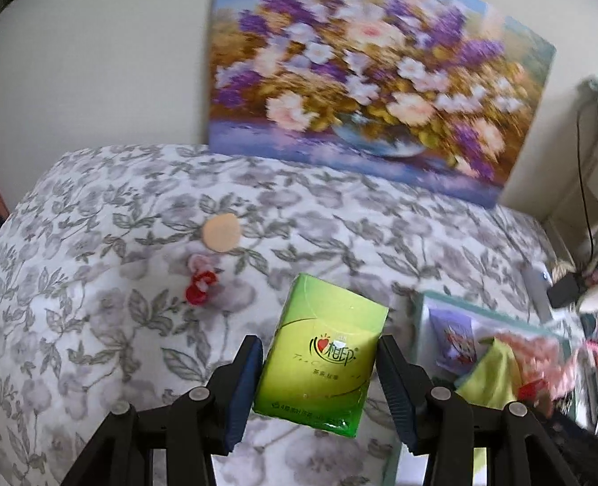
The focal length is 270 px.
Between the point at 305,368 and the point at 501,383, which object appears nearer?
the point at 305,368

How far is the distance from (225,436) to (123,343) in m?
0.268

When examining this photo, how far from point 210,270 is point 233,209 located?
5.10 inches

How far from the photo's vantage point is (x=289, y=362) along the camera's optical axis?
0.097 meters

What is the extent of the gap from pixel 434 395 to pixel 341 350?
0.044 meters

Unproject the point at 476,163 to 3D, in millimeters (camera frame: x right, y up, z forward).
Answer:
(329, 160, 424)

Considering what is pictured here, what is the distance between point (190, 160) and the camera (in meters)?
0.482

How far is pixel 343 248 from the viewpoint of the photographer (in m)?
0.358

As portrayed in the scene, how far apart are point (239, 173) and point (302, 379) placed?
0.416 meters

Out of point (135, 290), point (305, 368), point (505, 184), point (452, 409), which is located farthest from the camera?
point (505, 184)

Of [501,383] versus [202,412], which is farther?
[501,383]

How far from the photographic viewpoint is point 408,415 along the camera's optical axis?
0.063 m

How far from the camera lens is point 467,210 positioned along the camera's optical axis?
458 millimetres

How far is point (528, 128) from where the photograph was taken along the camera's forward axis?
34.6cm

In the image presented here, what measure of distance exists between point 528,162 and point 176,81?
0.777m

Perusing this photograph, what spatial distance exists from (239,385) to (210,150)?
1.679 ft

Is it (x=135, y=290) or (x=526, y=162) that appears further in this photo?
(x=526, y=162)

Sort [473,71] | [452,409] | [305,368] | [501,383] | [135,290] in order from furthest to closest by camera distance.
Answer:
[473,71], [135,290], [501,383], [305,368], [452,409]

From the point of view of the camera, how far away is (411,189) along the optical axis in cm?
47.5

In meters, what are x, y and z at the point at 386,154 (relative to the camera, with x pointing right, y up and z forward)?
(0.153, 0.161, 0.456)

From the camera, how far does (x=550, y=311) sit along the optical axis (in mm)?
289

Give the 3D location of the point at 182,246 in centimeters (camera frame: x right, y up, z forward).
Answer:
(-15.2, -0.2, 33.3)

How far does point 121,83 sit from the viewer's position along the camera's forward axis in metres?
0.447
